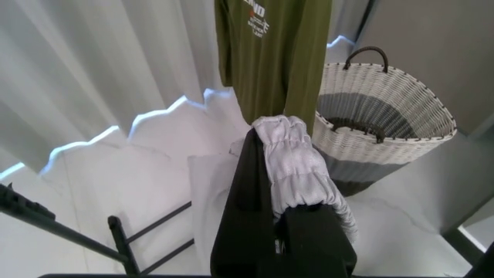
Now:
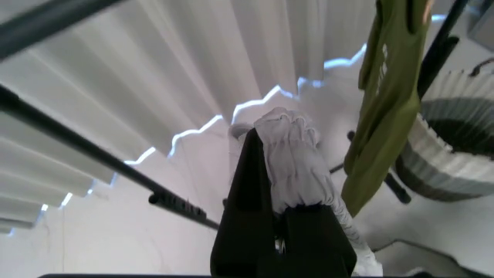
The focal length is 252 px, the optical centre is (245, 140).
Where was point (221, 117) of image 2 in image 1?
[117, 128]
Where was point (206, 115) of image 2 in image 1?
[100, 125]
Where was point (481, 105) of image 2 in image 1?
[358, 100]
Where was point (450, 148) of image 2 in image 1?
[331, 125]
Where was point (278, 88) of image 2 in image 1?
[184, 98]
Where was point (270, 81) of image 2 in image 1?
[175, 91]
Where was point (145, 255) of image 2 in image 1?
out of view
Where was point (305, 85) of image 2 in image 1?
[212, 96]
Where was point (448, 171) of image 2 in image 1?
[335, 155]
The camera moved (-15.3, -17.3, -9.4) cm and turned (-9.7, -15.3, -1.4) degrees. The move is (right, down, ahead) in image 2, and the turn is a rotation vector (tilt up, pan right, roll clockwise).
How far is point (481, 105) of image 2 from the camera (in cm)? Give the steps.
Same point in image 1: (358, 100)
Lens distortion: small
With the camera's turn undone = (358, 100) rotated by (9.7, 15.3, 1.4) degrees = (463, 47)
Parallax in y = 47 − 105 = -58 px
Pixels from centre = 47 − 140 = -93 px
Depth = (focal length × move down − pixels from centre × move ahead) ÷ parallax = (252 × (-17.3) − (-93) × (-9.4)) ÷ (-58) = (-4359.6 − 874.2) ÷ (-58) = -5233.8 ÷ (-58) = 90.2 cm
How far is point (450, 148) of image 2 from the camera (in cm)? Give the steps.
Same point in image 1: (331, 125)
Lens distortion: small
With the camera's turn undone = (331, 125) rotated by (9.7, 15.3, 1.4) degrees = (421, 79)
Parallax in y = 79 − 148 = -69 px
Pixels from centre = 79 − 140 = -61 px
Depth = (focal length × move down − pixels from centre × move ahead) ÷ parallax = (252 × (-17.3) − (-61) × (-9.4)) ÷ (-69) = (-4359.6 − 573.4) ÷ (-69) = -4933 ÷ (-69) = 71.5 cm
